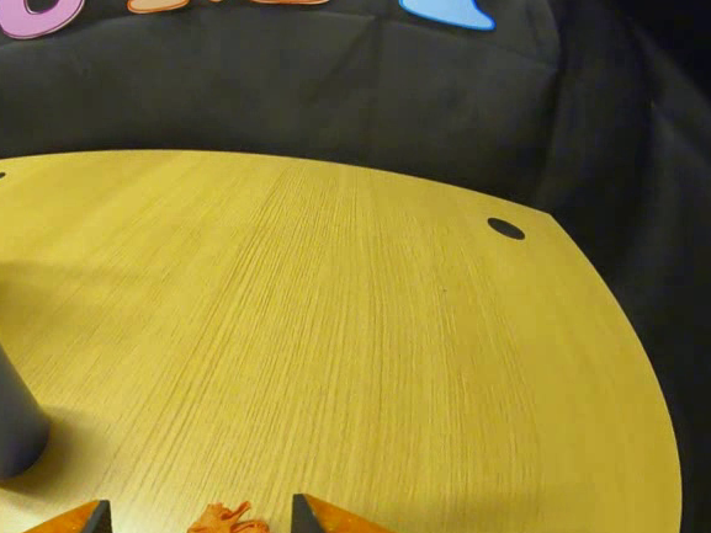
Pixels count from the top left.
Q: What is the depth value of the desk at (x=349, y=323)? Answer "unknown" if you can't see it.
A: 283 mm
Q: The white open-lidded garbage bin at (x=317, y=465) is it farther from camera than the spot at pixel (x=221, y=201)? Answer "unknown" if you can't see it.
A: unknown
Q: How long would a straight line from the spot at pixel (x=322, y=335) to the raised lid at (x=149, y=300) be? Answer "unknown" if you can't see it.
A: unknown
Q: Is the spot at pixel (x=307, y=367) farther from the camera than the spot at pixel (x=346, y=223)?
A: no
